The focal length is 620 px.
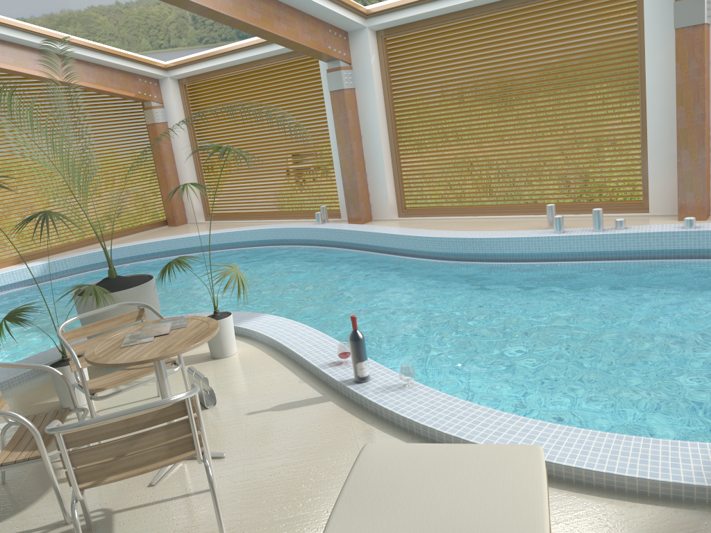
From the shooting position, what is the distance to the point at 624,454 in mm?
2777

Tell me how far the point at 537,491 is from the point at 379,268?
6.24 metres

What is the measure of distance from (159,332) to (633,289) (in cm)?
459

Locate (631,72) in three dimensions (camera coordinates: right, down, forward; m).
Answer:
(3.56, -2.50, 7.95)

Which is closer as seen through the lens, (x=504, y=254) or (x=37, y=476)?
(x=37, y=476)

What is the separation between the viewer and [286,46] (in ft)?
29.6

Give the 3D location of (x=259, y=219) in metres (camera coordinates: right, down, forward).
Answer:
(-1.94, -0.95, 12.45)

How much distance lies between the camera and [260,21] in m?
8.28

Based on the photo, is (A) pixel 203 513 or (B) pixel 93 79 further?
(B) pixel 93 79

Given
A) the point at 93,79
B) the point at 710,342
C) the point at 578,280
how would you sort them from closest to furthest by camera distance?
the point at 710,342 → the point at 578,280 → the point at 93,79

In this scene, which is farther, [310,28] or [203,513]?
[310,28]

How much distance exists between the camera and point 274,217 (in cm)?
1217

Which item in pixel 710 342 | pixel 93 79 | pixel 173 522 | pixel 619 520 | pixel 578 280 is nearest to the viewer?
pixel 619 520

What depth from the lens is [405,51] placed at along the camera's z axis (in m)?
9.80

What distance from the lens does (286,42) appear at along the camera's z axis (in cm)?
887

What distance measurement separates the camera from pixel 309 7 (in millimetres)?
8795

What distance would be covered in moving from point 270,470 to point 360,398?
2.54 feet

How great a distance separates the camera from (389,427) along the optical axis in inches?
137

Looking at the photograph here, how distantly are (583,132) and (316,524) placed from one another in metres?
7.29

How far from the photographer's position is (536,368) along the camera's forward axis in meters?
4.56

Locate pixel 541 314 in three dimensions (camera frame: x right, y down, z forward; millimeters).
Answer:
(1711, 443, 5652)

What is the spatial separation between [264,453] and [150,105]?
10981 mm

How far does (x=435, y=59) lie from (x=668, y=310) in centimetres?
571
